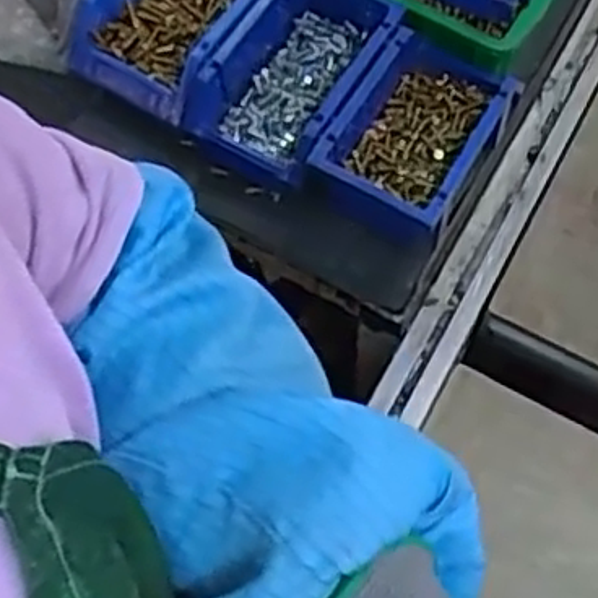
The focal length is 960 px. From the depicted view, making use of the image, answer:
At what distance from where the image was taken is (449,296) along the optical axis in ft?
2.391

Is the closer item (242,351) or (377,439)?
(377,439)

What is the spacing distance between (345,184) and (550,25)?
28.1 centimetres

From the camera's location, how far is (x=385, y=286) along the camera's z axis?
0.703 meters

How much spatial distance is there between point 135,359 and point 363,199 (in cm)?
34.1

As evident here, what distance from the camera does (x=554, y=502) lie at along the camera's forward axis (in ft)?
2.172

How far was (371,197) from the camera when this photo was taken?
65.8 centimetres

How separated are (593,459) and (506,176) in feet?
0.752

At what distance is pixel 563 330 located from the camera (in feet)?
2.330

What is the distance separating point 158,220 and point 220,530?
11.5 cm

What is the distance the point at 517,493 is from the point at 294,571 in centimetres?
41.3

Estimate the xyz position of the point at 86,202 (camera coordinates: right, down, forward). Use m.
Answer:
(-0.074, -0.035, 0.353)

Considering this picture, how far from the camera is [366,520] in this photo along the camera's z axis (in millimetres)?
298

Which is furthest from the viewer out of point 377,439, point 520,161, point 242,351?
point 520,161

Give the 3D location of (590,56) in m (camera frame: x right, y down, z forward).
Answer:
(0.255, -0.212, 0.803)

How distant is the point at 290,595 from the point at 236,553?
1.39 inches

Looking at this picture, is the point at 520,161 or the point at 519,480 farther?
the point at 520,161

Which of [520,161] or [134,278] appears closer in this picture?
[134,278]

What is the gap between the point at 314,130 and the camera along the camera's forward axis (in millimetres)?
670

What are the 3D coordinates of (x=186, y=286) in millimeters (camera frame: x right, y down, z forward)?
(-39, -5, 354)

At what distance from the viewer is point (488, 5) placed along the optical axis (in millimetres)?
691

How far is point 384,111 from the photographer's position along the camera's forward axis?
0.723 meters

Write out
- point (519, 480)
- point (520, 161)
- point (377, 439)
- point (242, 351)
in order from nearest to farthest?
point (377, 439) < point (242, 351) < point (519, 480) < point (520, 161)
